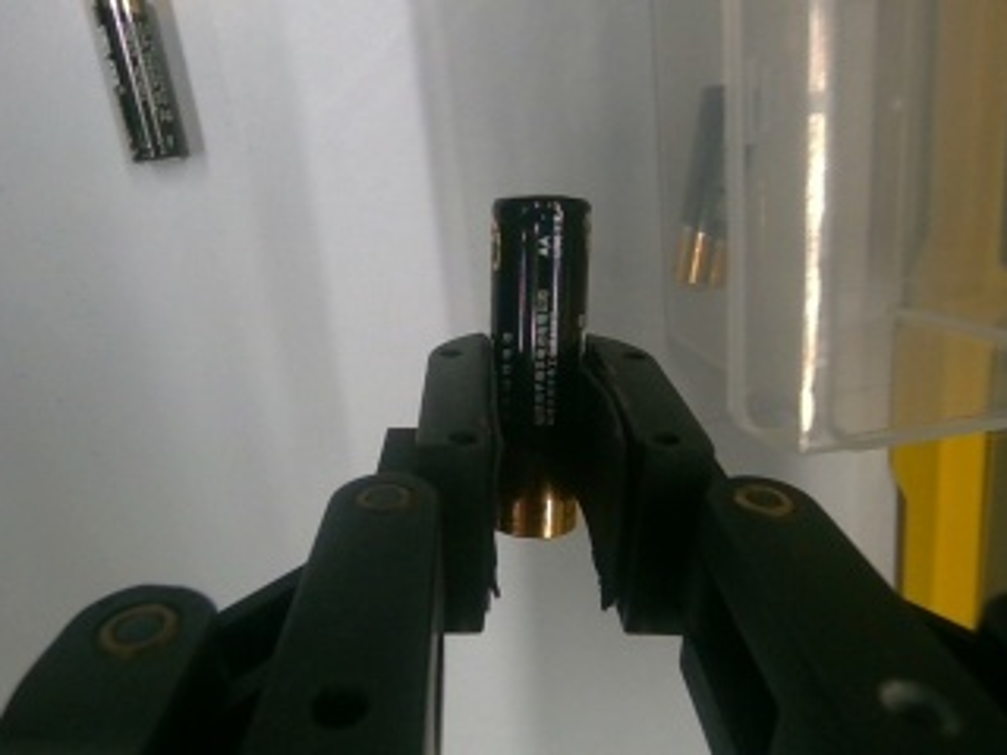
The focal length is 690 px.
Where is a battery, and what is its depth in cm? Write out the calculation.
Position in the image: (130, 77)
Endpoints: (114, 85), (168, 70)
Size in pixels = √((168 - 114)² + (85 - 70)²) = 56 px
Real size ≈ 1.4 cm
Depth = focal length · real size / size in pixels = 690 · 1.4 / 56 = 17.2 cm
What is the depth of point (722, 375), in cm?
22.3
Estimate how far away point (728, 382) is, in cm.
21.9
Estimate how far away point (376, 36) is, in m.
0.182
